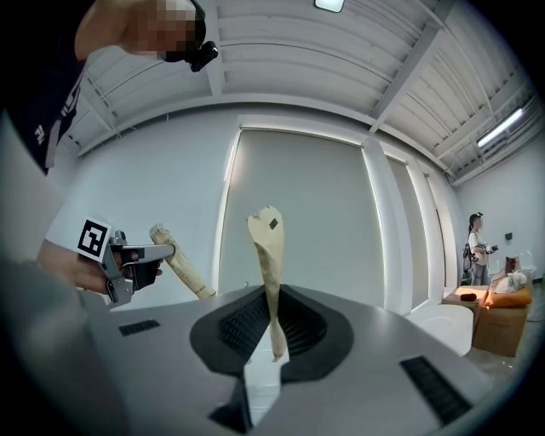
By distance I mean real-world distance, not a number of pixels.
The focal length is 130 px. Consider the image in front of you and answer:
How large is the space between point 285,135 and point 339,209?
3.368ft

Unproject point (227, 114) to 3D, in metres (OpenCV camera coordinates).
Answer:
(-0.524, -1.198, 1.172)

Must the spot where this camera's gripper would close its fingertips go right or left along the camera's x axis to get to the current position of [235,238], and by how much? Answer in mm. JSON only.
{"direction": "left", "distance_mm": 292}

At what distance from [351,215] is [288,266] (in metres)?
0.770

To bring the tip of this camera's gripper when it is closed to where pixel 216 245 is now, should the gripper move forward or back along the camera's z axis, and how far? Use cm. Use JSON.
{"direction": "forward", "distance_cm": 79.2}

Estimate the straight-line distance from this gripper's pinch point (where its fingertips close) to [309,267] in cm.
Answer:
94.7

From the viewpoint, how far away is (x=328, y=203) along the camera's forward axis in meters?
1.129

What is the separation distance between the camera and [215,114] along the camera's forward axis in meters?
1.169

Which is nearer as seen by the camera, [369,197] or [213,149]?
[213,149]

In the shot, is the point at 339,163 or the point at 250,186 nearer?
the point at 250,186

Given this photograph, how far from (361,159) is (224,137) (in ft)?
5.323

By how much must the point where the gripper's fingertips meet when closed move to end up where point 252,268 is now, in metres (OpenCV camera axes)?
(-0.153, 0.308, 0.807)

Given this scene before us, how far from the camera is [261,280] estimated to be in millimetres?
895

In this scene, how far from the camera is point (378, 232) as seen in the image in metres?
1.102

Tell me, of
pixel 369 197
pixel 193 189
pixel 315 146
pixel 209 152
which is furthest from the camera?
pixel 315 146

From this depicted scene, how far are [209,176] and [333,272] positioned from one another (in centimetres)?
125.7

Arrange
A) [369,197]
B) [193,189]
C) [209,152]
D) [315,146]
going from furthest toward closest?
[315,146] → [369,197] → [209,152] → [193,189]

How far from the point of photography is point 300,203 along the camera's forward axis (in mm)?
1101

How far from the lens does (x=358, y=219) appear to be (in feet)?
3.665

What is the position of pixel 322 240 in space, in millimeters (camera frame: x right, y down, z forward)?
(400, 170, 1024)

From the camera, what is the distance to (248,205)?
1.055 metres

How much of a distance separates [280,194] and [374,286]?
1229 millimetres

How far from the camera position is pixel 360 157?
138.6cm

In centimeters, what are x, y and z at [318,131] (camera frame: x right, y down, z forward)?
(54.1, -106.9, 132.9)

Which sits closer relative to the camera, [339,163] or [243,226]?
[243,226]

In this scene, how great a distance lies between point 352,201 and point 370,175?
523mm

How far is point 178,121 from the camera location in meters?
1.129
